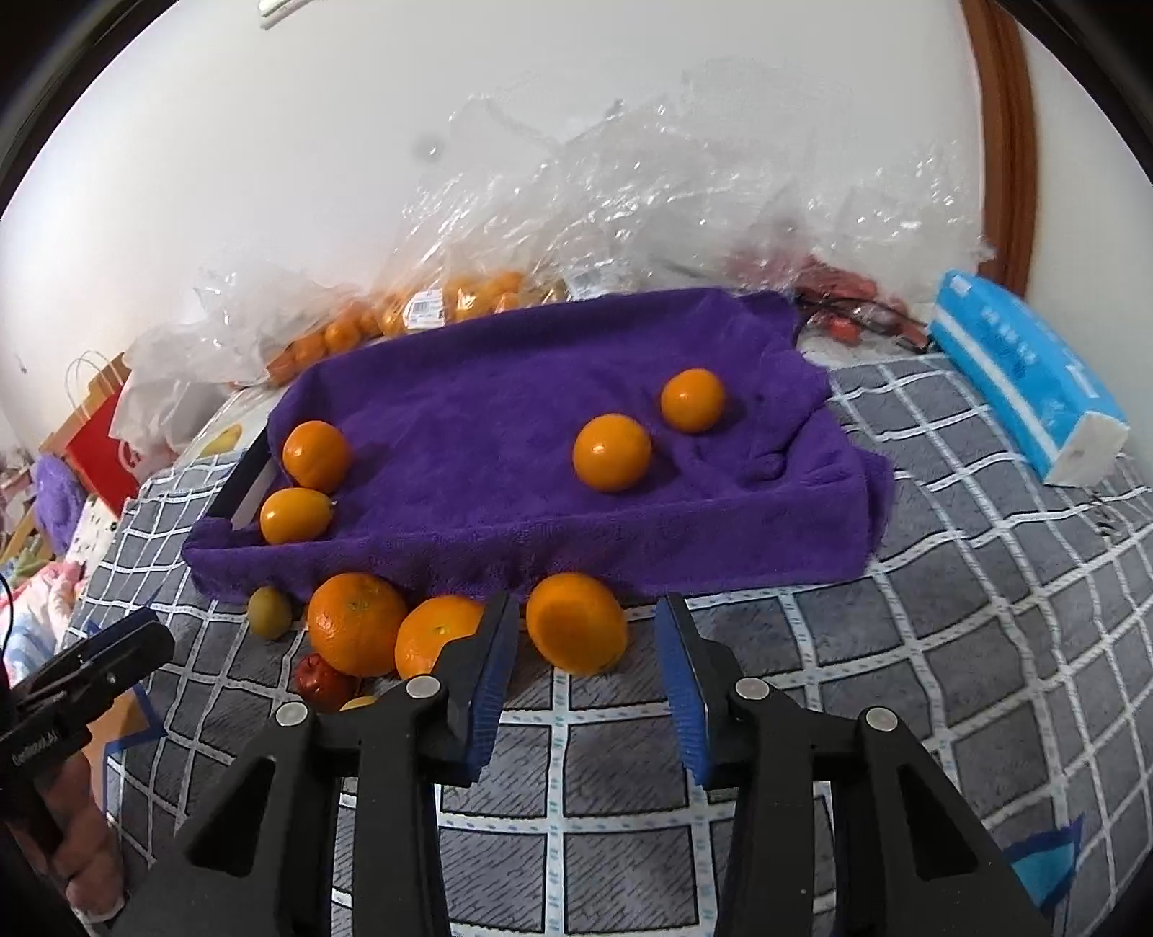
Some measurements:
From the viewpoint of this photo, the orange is 0.13 m away.
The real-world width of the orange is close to 0.03 m.
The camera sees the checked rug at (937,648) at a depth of 0.11 m.
